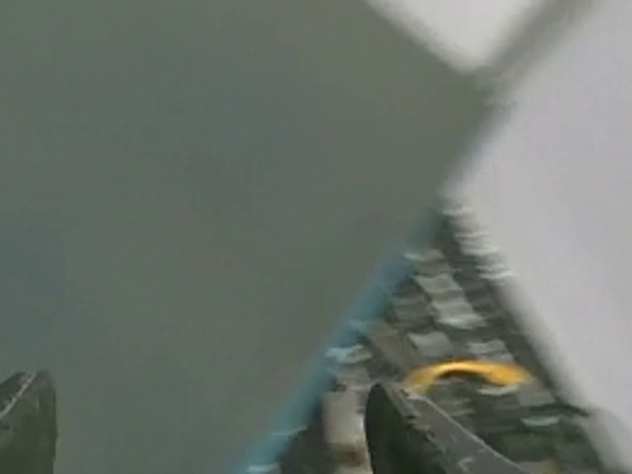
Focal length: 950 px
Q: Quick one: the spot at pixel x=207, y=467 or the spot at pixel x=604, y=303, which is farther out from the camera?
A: the spot at pixel x=604, y=303
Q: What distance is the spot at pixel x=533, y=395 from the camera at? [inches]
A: 36.2 inches
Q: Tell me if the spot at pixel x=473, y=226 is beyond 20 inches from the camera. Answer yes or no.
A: yes
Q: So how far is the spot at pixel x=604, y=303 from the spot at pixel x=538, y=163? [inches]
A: 6.6 inches
